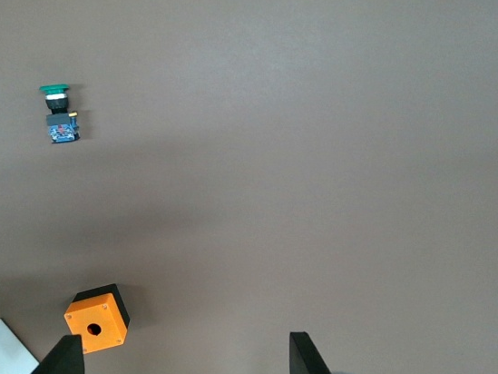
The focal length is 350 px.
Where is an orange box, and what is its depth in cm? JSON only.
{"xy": [95, 316], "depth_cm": 54.4}
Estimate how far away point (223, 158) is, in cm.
54.2
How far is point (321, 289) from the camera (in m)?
0.617
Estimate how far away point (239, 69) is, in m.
0.504
